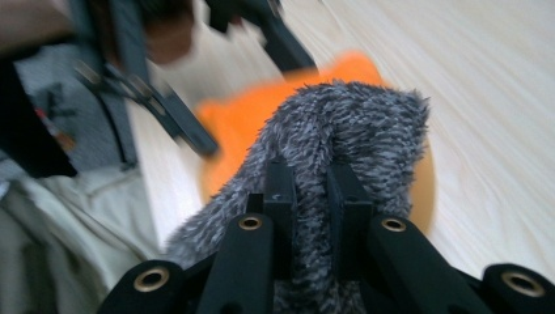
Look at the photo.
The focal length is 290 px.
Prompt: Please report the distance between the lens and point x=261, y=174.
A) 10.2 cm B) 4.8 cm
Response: A

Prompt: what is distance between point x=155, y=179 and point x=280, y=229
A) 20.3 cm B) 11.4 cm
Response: A

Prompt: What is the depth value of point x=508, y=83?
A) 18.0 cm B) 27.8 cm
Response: B

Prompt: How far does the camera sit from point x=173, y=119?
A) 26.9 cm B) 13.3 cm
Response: B

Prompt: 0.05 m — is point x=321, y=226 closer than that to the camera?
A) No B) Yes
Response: A

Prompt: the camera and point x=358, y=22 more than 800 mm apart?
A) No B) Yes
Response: A

